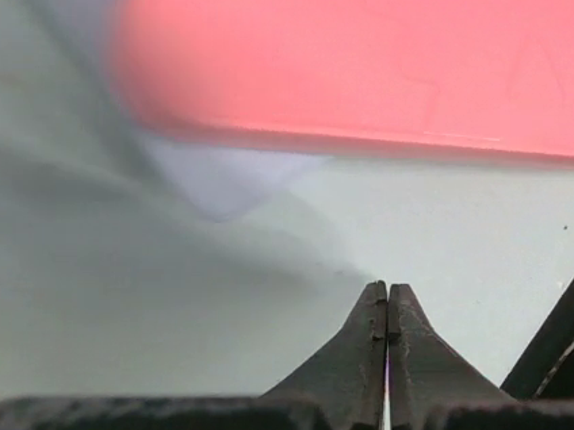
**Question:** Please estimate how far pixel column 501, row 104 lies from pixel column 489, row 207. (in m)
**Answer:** Approx. 0.061 m

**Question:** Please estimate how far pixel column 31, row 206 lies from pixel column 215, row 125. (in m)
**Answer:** Approx. 0.088 m

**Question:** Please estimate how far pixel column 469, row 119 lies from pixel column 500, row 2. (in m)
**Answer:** Approx. 0.024 m

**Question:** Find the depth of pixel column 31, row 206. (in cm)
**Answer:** Approx. 16.3 cm

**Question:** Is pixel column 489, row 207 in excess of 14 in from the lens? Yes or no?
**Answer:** No

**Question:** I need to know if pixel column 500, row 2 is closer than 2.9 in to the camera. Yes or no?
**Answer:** No

